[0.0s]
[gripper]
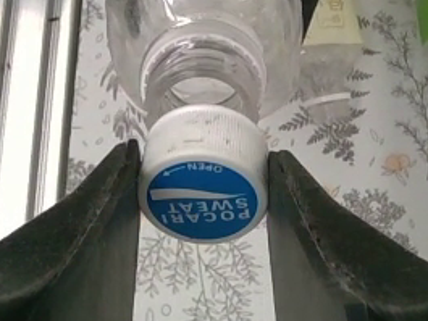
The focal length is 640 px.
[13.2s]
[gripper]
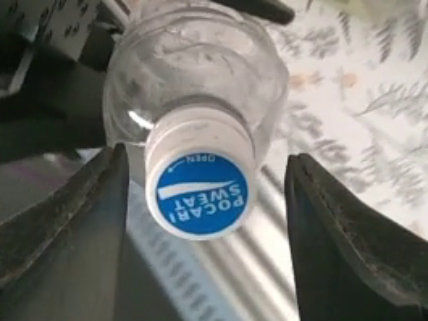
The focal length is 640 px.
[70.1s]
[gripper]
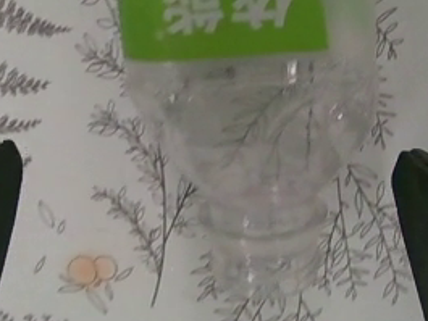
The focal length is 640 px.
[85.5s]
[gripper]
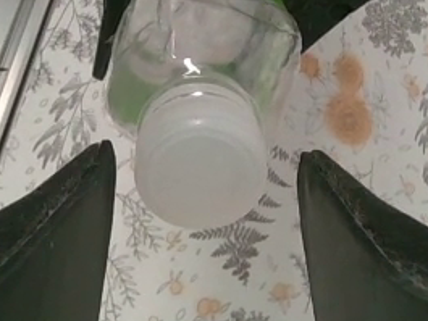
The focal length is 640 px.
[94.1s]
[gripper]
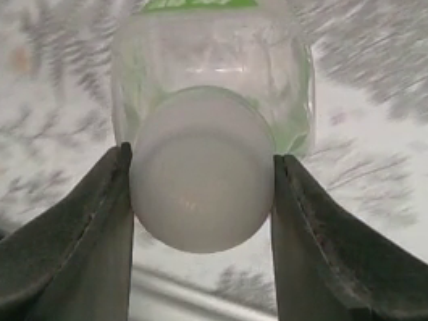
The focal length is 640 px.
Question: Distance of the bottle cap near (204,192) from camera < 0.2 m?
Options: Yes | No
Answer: Yes

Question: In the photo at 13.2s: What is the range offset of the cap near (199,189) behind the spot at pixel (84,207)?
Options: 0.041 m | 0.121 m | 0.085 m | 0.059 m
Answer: 0.059 m

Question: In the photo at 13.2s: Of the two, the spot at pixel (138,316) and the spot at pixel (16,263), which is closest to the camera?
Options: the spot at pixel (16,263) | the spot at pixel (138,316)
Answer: the spot at pixel (16,263)

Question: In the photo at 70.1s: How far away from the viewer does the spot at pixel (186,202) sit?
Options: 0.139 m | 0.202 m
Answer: 0.202 m

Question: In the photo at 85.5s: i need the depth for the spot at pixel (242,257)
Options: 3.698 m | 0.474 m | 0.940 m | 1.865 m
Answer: 0.474 m

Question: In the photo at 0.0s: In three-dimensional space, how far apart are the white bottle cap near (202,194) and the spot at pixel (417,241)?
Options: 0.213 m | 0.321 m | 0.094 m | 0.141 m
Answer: 0.321 m

